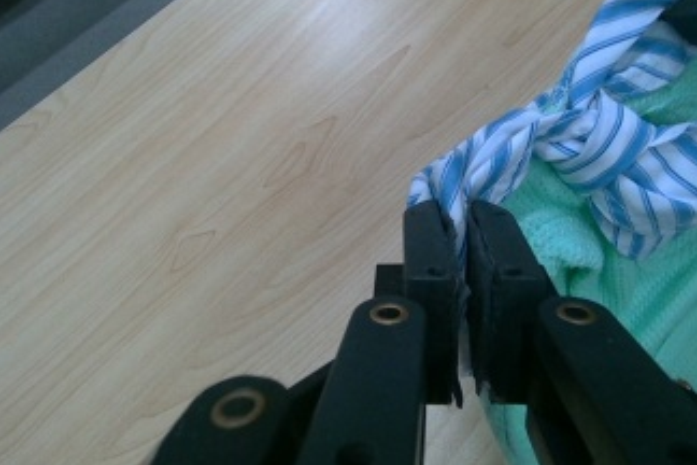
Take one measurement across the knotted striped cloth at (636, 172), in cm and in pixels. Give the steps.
Actual size: about 4.7 cm
Opposite edges: (555, 85), (689, 228)
Size in pixels = sqrt((689 - 555)^2 + (228 - 85)^2) = 196 px
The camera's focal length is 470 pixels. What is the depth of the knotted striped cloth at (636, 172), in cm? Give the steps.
Depth = focal length * actual size / size in pixels = 470 * 4.7 / 196 = 11.3 cm
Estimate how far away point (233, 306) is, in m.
0.243
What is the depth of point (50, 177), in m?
0.297
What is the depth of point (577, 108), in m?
0.103
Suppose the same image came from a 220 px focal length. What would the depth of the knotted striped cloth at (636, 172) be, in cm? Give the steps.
Depth = focal length * actual size / size in pixels = 220 * 4.7 / 196 = 5.3 cm
